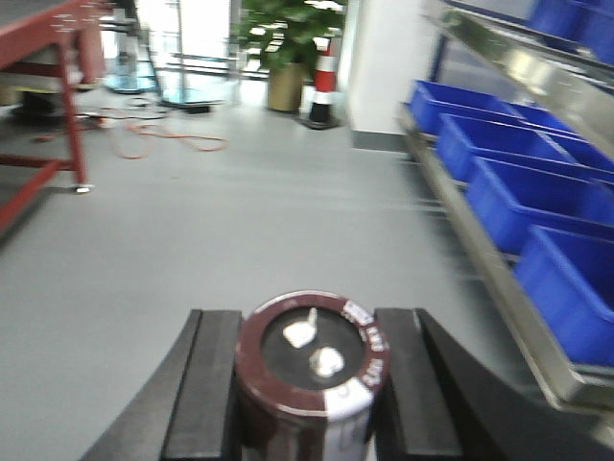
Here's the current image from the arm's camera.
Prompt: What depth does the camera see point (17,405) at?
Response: It's roughly 4.1 feet from the lens.

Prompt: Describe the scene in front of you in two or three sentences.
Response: My gripper is at the bottom of the view with a round, dark reddish-brown object that has two pale spots on top. Beyond it is a wide grey floor, with open containers along a metal structure on the right and a red frame on the left. A leafy plant and a red and white post stand in the background.

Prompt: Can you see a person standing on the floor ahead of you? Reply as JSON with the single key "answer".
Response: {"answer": "no"}

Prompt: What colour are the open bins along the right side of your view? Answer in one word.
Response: Blue

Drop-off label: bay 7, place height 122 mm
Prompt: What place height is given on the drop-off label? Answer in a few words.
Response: 122 mm

